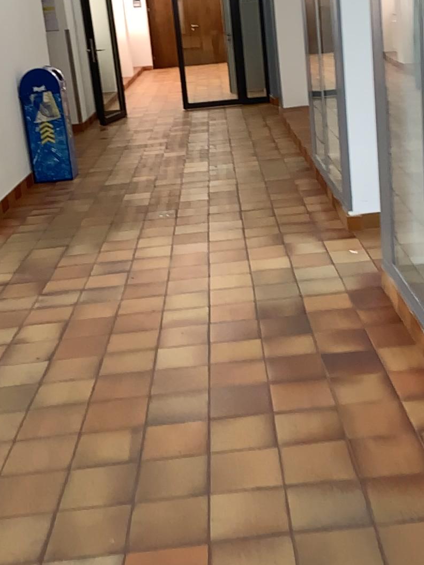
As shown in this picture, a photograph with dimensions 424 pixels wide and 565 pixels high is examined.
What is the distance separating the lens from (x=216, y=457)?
3.09 m

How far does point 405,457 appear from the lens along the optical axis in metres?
2.96

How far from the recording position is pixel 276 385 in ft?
11.8

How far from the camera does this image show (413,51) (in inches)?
156

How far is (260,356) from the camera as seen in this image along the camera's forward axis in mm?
3874

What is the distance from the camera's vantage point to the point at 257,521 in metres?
2.71

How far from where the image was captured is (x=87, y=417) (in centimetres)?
349

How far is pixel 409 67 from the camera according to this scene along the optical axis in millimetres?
3998

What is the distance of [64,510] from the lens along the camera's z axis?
2882 mm
